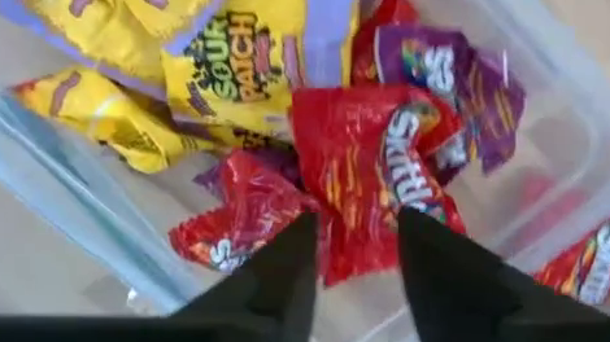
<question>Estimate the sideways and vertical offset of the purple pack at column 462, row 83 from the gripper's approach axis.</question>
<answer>Right 4.1 cm, up 2.6 cm</answer>
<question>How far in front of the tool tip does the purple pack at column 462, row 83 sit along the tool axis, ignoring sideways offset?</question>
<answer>6.2 cm</answer>
